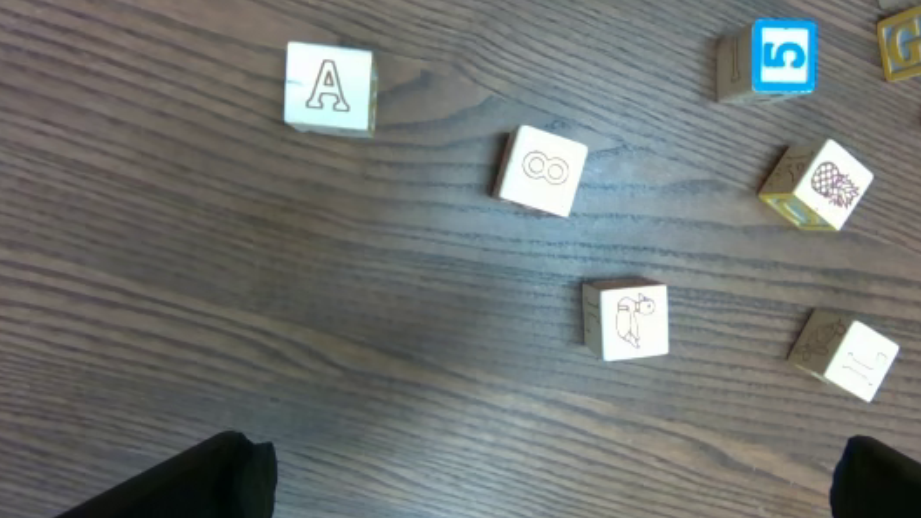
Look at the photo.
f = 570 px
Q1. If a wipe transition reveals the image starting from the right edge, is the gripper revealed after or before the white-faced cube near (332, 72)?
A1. before

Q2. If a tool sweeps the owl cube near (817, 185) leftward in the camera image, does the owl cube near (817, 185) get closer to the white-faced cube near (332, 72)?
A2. yes

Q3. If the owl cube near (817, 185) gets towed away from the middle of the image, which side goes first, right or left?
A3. right

